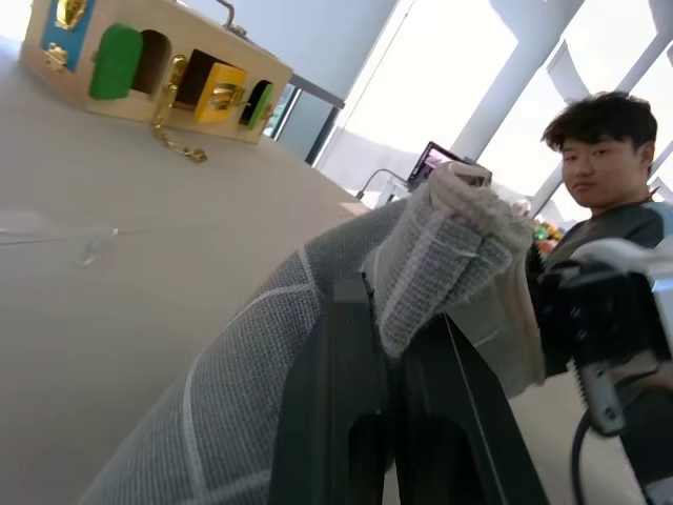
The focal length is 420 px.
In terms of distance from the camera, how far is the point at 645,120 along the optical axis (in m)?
0.85

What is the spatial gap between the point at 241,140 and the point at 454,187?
647mm

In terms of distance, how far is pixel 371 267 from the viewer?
0.300ft

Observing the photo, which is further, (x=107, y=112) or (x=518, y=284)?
(x=107, y=112)

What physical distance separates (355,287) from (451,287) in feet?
0.09

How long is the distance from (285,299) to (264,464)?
36 millimetres

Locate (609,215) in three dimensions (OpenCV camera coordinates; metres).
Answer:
(0.495, -0.072, 0.749)

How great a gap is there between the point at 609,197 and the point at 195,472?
1.00 meters

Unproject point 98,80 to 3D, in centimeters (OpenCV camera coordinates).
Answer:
(-23.9, -17.4, 41.0)

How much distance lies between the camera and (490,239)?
0.06m

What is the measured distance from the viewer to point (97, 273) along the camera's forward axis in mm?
229

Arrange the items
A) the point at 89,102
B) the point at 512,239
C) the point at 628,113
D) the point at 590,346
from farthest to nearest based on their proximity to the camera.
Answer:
the point at 628,113, the point at 89,102, the point at 590,346, the point at 512,239

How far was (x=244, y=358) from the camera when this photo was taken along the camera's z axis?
0.286 feet

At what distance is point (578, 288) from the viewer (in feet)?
0.60

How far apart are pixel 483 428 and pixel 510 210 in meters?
0.03

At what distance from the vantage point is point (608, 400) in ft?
0.61

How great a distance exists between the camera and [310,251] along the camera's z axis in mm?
110

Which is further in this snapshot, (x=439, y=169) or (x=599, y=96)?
(x=599, y=96)

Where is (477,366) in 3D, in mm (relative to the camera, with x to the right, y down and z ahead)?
(22, 17, 64)

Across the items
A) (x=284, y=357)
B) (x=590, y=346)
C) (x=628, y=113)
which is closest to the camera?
(x=284, y=357)

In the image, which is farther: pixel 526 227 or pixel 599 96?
pixel 599 96

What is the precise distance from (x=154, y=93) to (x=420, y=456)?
0.52 metres

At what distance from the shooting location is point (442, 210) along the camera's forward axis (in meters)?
0.06
